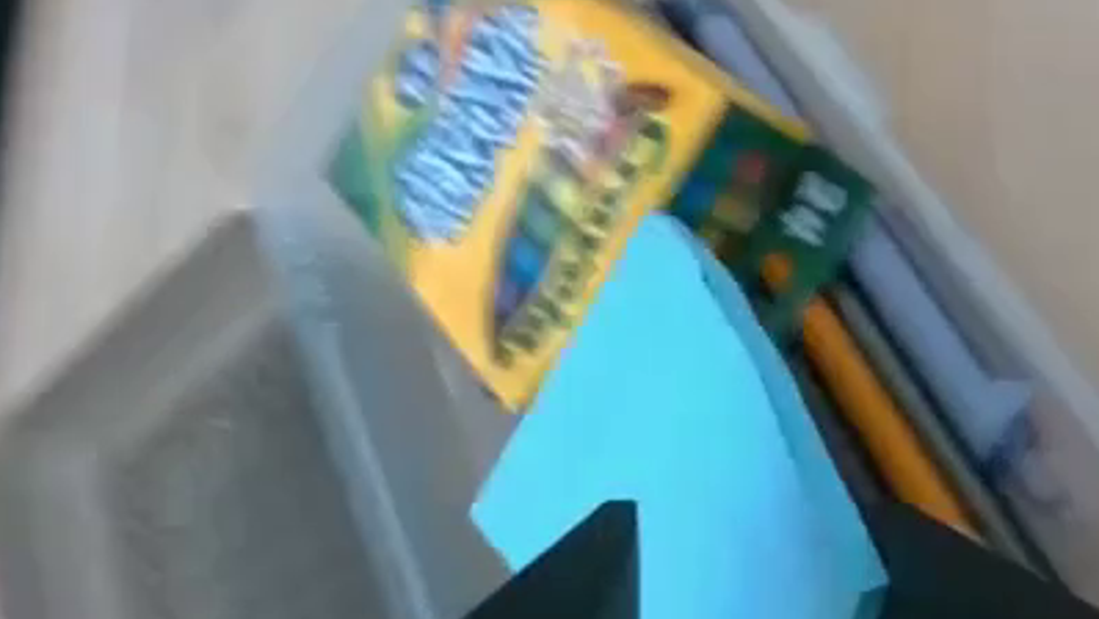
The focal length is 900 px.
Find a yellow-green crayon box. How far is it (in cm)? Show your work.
Position in the image: (550, 122)
Edge pixels: (433, 318), (649, 17)
Size in pixels = sqrt((649 - 433)^2 + (318 - 17)^2) = 370 px
True size: about 7.0 cm
Distance from the camera = focal length * true size / size in pixels = 900 * 7.0 / 370 = 17.0 cm
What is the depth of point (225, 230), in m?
0.290
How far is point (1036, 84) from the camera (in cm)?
16.1
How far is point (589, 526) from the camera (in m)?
0.099
